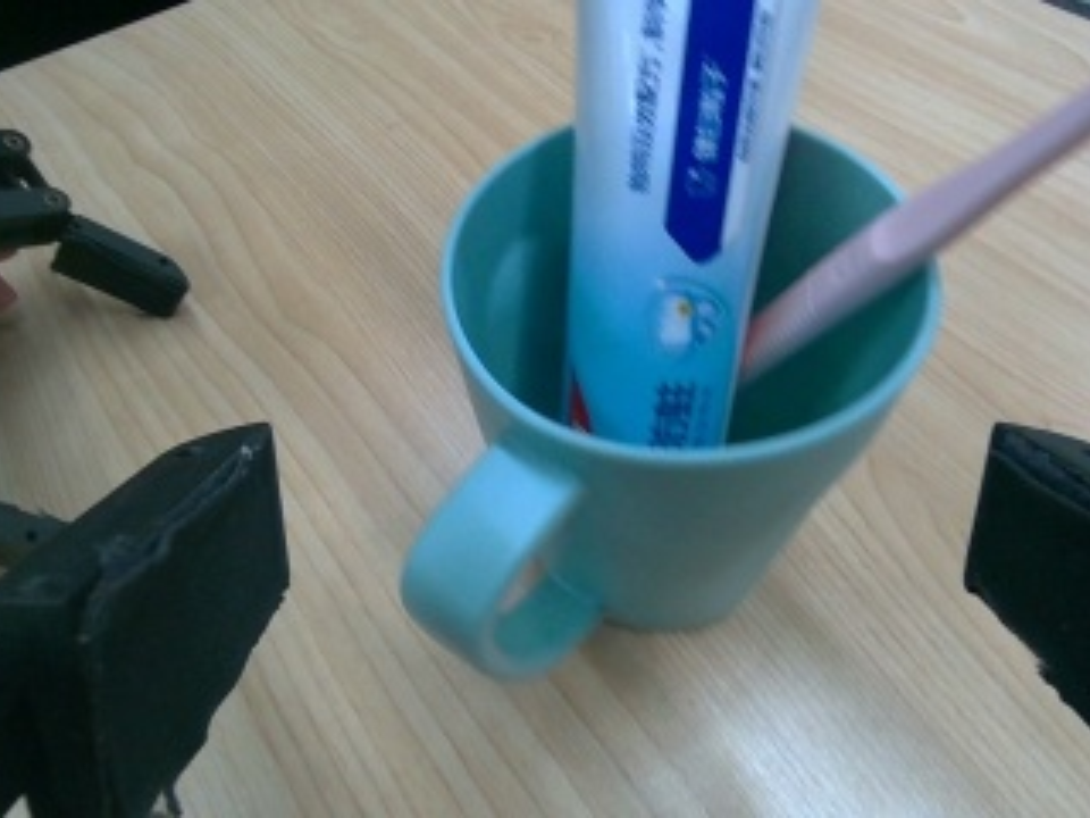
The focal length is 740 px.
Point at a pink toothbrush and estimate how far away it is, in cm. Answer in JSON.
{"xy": [883, 250], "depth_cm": 12.4}
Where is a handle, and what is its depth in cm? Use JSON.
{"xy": [505, 512], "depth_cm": 11.5}
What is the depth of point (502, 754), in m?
0.179
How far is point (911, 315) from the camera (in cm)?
12.7
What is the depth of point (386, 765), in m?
0.179
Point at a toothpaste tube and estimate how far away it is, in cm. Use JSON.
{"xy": [689, 63], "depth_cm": 11.6}
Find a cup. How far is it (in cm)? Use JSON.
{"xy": [590, 533], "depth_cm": 14.0}
